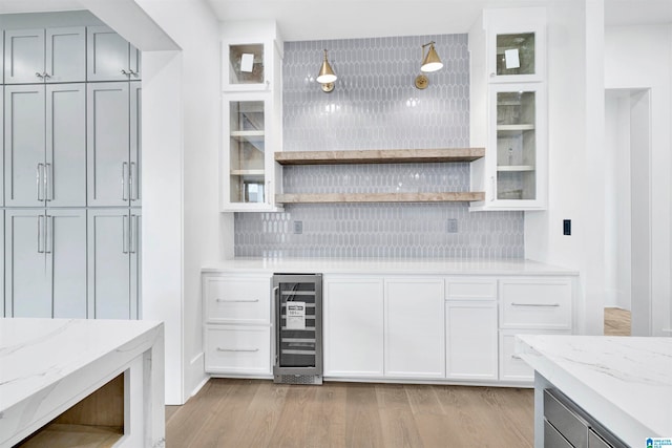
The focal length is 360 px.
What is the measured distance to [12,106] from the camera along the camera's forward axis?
108 inches

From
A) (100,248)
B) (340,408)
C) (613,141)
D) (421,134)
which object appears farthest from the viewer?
(613,141)

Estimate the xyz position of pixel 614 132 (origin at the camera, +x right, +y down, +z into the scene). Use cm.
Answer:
(355, -116, 453)

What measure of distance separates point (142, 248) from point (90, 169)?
82 centimetres

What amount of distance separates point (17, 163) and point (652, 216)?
5350 millimetres

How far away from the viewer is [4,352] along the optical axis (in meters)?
0.91

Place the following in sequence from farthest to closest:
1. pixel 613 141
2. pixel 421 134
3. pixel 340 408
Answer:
1. pixel 613 141
2. pixel 421 134
3. pixel 340 408

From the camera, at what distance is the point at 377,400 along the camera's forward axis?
2.38 metres

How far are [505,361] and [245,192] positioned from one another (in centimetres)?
237

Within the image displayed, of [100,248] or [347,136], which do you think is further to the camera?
[347,136]

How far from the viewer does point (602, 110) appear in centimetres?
232

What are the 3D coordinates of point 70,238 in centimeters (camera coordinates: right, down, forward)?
(-201, 11, 271)

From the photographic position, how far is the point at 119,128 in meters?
2.67

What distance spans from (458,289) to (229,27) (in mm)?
2770

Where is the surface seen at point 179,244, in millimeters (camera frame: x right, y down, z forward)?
(-1028, 138, 2332)

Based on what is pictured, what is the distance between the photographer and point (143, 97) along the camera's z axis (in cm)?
232

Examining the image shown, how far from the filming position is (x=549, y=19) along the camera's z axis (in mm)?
2734

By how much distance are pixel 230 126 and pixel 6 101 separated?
1.68 meters

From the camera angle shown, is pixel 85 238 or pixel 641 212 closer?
pixel 85 238

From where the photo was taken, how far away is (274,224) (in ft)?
10.8

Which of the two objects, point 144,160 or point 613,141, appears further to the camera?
point 613,141

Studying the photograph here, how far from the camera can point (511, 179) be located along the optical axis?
287 centimetres

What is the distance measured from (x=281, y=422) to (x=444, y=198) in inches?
78.4
